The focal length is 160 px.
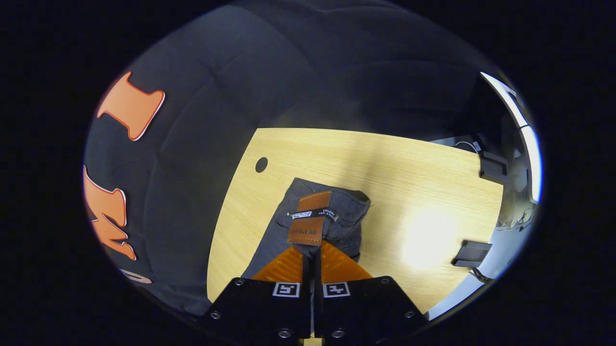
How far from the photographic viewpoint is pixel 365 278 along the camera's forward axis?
7.1 centimetres

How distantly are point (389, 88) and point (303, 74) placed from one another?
1.349ft

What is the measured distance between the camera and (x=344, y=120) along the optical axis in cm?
81.2

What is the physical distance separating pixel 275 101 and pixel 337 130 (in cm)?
41.0

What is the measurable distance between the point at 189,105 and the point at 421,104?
1052 millimetres

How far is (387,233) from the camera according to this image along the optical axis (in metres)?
0.234

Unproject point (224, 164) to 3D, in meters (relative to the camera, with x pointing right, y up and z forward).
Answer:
(-0.321, 0.053, 0.524)

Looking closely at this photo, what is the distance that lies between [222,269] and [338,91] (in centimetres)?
99.9

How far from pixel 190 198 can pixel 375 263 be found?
1.979 ft

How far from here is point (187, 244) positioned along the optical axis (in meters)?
0.449

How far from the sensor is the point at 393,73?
0.444 metres

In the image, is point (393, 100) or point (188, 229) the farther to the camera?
point (393, 100)

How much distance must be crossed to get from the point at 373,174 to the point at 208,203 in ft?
1.886

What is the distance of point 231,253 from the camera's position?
411 mm

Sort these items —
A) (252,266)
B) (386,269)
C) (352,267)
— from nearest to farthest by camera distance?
(352,267) → (386,269) → (252,266)

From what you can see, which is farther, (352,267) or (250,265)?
(250,265)

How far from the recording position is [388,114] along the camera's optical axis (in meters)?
0.725

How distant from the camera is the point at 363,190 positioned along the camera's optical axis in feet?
0.950

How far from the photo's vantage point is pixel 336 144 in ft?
1.185

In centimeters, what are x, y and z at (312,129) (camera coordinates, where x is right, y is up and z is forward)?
(1.1, 15.2, 42.3)

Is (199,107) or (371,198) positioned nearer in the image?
(371,198)

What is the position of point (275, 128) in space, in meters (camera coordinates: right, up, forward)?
(-0.120, 0.198, 0.523)

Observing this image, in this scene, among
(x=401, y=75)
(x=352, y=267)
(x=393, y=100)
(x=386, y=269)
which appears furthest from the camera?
(x=393, y=100)
